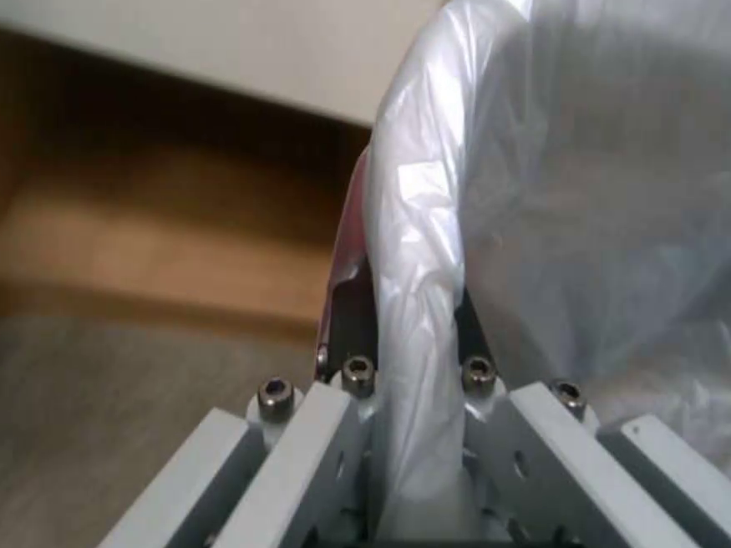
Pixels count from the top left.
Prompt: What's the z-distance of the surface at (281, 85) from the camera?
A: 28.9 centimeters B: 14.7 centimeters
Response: A

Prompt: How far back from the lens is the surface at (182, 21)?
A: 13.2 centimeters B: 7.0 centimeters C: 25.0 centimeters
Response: C

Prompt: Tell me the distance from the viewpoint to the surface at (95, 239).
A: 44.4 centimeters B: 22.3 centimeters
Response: A

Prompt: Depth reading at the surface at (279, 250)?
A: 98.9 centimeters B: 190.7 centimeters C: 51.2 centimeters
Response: C

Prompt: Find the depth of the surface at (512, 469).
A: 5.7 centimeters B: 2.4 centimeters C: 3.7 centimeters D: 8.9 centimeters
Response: D

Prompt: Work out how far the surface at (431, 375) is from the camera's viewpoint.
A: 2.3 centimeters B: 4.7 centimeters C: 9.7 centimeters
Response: C

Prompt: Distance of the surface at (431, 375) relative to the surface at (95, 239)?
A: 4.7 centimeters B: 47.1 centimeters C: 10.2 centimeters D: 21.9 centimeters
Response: B

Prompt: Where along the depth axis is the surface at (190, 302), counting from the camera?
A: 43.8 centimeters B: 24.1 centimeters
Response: A

